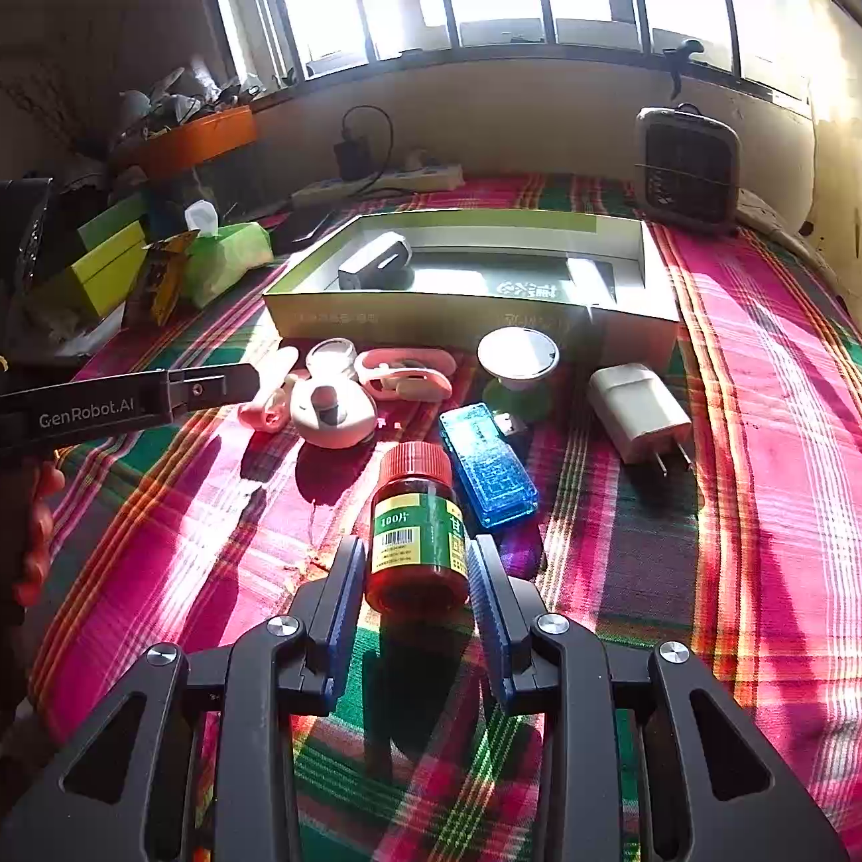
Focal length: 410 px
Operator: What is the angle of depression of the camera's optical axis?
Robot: about 47 degrees
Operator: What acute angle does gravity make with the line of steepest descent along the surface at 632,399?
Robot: about 85 degrees
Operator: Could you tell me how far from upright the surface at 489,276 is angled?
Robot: about 89 degrees
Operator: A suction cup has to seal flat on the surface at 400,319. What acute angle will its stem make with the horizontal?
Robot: about 0 degrees
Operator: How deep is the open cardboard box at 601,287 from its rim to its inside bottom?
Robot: about 3.3 centimeters
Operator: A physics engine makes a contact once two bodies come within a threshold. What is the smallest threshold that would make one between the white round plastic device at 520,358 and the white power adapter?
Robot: about 1.6 centimeters
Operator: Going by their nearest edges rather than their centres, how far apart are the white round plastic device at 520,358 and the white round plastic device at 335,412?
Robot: about 5.0 centimeters
